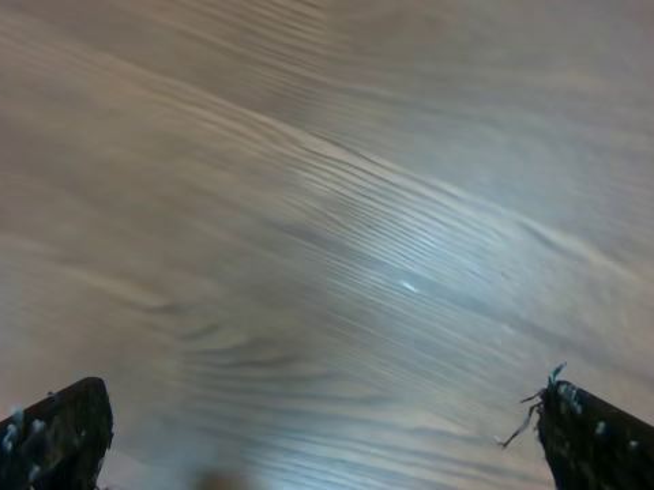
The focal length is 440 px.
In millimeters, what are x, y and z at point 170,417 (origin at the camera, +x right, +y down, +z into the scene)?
(-119, 131, 335)

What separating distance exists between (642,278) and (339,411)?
0.247 metres

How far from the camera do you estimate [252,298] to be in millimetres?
338

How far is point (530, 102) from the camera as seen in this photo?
339 millimetres

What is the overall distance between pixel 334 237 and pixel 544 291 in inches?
6.39

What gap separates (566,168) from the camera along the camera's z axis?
0.335 metres

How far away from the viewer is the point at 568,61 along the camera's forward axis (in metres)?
0.340

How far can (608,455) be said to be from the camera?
0.237 feet

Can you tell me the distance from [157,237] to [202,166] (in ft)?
0.214

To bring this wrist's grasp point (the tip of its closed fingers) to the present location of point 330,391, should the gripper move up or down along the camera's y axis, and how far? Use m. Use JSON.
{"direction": "down", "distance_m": 0.076}

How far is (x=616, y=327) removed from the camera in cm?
32.5

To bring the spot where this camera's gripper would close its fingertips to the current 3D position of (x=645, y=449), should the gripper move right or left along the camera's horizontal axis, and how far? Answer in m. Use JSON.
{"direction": "right", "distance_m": 0.048}

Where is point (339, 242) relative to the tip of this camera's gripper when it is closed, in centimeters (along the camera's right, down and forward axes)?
(1.0, -3.5, 24.3)

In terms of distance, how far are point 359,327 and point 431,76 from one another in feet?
0.661

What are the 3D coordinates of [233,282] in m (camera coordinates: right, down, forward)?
(-0.072, 0.029, 0.340)

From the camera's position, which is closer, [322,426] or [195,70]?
[322,426]

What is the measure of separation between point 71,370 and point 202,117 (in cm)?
22.2

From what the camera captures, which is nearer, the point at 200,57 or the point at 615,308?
the point at 615,308

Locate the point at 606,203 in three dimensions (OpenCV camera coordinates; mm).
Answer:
(211, -31, 332)

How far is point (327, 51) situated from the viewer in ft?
1.144

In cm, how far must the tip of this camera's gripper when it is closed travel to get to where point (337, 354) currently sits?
24.3

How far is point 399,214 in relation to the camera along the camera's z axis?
33.8cm

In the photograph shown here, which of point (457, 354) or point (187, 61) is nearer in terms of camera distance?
point (457, 354)

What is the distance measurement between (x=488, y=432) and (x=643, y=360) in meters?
0.127

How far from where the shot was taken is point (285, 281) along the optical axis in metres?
0.338
